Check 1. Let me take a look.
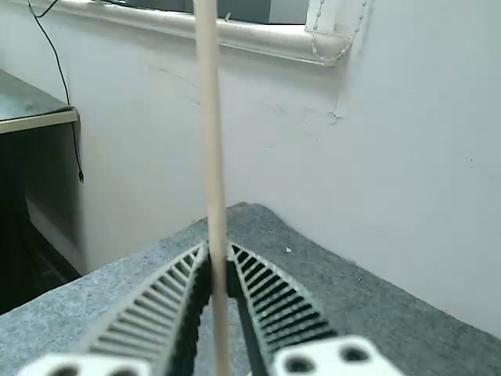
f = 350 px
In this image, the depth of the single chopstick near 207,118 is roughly 11.0 cm.
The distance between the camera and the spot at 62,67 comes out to 90.9 cm.
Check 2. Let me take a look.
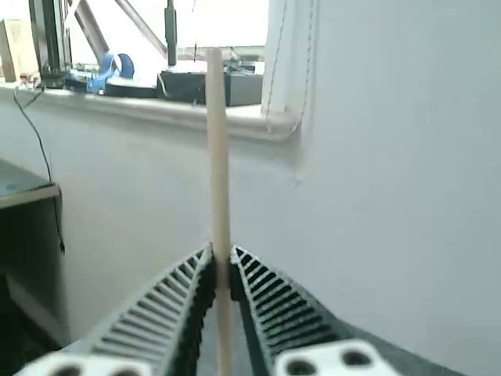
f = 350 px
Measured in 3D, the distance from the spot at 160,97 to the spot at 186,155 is 11.7 cm.
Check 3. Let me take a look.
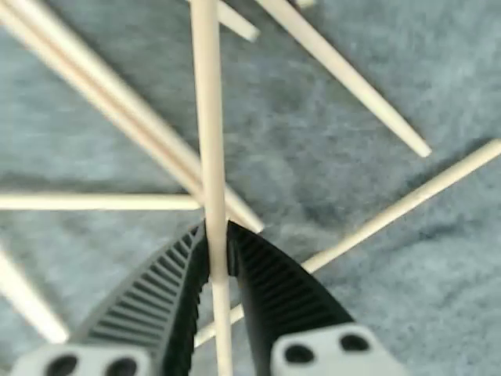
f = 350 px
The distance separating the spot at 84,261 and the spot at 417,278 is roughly 15.8 cm.
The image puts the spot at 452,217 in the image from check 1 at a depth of 38.3 cm.
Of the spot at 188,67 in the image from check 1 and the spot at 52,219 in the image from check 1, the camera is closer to the spot at 188,67 in the image from check 1.
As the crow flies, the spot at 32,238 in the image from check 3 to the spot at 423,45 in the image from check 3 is 17.8 cm.
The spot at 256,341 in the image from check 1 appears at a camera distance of 8.6 cm.
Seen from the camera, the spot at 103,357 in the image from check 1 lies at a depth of 7.5 cm.
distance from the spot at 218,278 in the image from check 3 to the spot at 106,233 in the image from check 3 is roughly 6.2 cm
